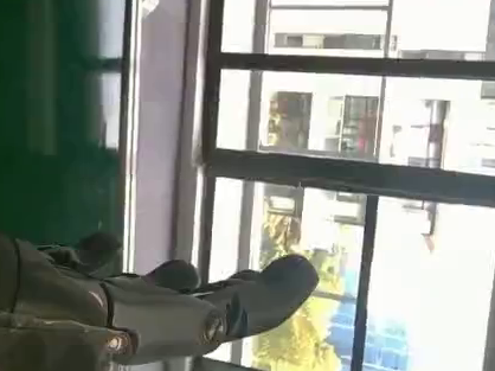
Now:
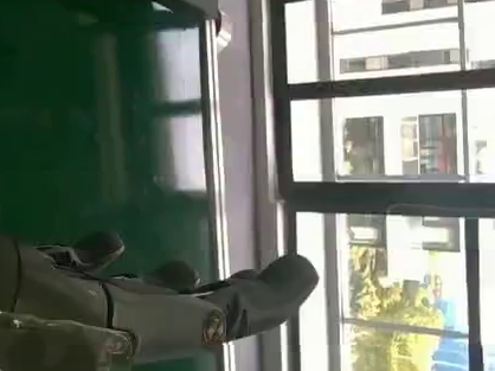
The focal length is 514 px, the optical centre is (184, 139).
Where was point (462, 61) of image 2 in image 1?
[386, 48]
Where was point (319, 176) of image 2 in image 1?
[242, 144]
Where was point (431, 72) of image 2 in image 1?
[358, 56]
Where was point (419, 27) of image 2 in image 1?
[353, 12]
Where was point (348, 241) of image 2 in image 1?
[267, 209]
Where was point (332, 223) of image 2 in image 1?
[250, 191]
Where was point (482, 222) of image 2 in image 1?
[384, 200]
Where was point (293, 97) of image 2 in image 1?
[224, 66]
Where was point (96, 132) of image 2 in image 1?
[8, 82]
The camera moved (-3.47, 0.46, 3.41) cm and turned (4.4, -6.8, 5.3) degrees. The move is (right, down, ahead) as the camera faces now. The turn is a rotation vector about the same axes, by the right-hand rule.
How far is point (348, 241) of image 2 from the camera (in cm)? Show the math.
Same point in image 1: (267, 209)
Lens distortion: small
With the camera's turn undone = (267, 209) rotated by (-4.4, 6.8, -5.3) degrees = (341, 241)
Parallax in x = 341 - 348 = -7 px, too small to triangulate
Depth ≈ 266.0 cm
